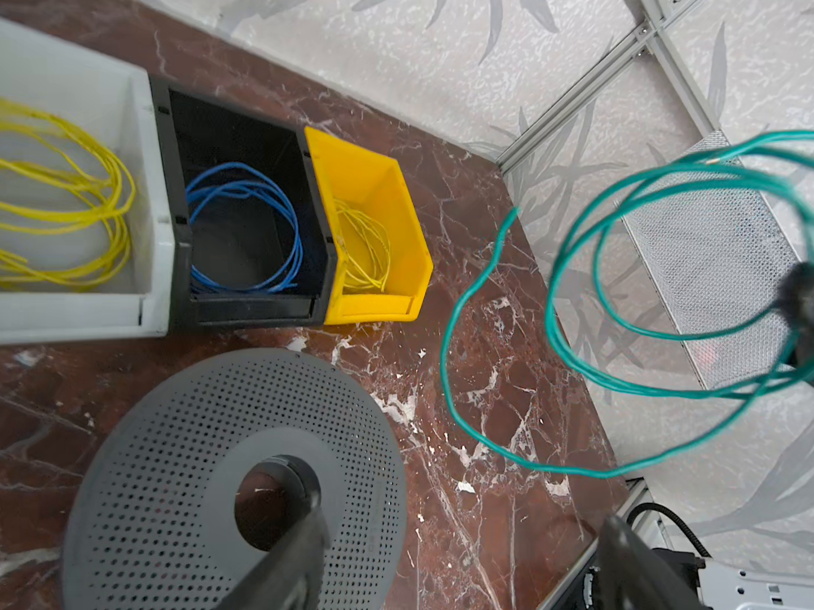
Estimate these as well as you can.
Q1. Hooking the black bin seen at (238, 241) and towing it rightward across the picture would take it which way, away from the centre or toward the centre?
A1. toward the centre

Q2. If the image were rotated a full 360 degrees, which side would the black bin seen at (238, 241) be on, left or right?
A2. left

Q3. If we cropped this photo down to only its left half, would the part of the white bin seen at (126, 309) still be in it?
A3. yes

